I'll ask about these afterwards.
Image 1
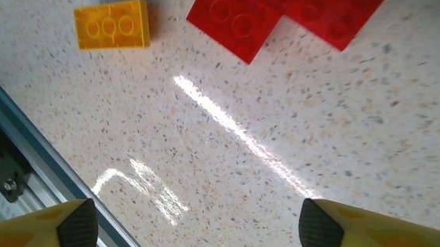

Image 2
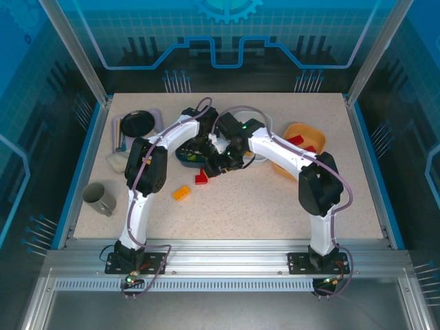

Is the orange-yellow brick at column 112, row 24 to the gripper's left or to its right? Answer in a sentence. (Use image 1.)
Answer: Relative to the end effector, the orange-yellow brick at column 112, row 24 falls on the left.
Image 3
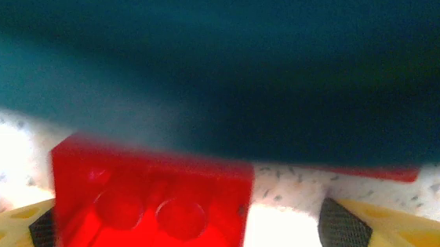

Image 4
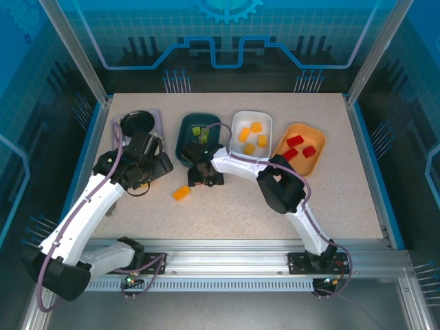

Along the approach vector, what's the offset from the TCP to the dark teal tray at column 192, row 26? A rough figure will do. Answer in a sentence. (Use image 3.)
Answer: Ignoring sideways offset, the dark teal tray at column 192, row 26 is ahead of the fingertips along the tool axis by 14 mm.
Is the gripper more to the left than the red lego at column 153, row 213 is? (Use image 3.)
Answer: No
